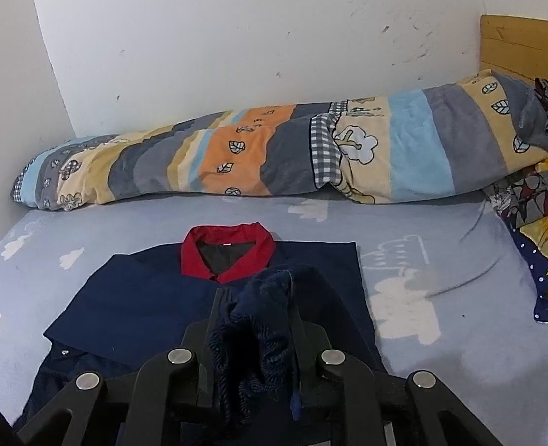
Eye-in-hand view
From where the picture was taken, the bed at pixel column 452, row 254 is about 44.6 cm away.
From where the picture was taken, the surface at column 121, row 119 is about 123.0 cm away.
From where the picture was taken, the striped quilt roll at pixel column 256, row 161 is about 67.5 cm away.
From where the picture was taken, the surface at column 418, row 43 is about 88.6 cm away.
